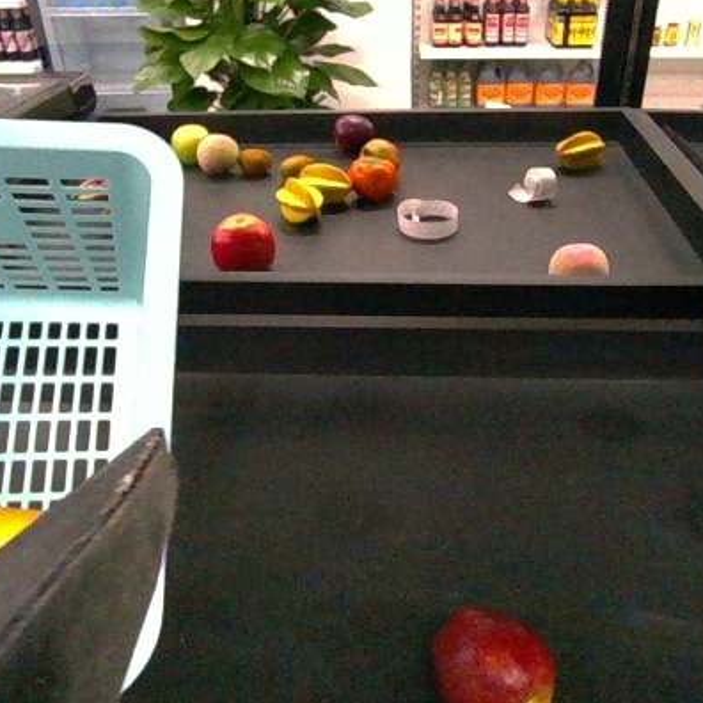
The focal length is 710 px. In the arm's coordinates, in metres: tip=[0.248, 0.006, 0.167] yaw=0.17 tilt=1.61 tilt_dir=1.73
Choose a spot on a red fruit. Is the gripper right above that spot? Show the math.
Red fruit: at (494, 661)
Going straight down, the gripper lands: below the image
Error right in the image: about 0.060 m
Error up in the image: about 0.222 m
Image right, in the arm's axes = (cos(yaw), sin(yaw)) = (cos(0.17), sin(0.17)) = (0.986, 0.169)
Image up, in the arm's axes = (-sin(yaw), cos(yaw)) = (-0.169, 0.986)
Move = error right * image right + error up * image up = 0.060 * (0.986, 0.169) + 0.222 * (-0.169, 0.986) = (0.022, 0.229) m
New position = tip + move = (0.248, 0.006) + (0.022, 0.229) = (0.270, 0.235) m
Distance to move = sqrt(0.022^2 + 0.229^2) = 0.230 m
Lined up (within 0.02 m)? 0.230 >= 0.02, so no
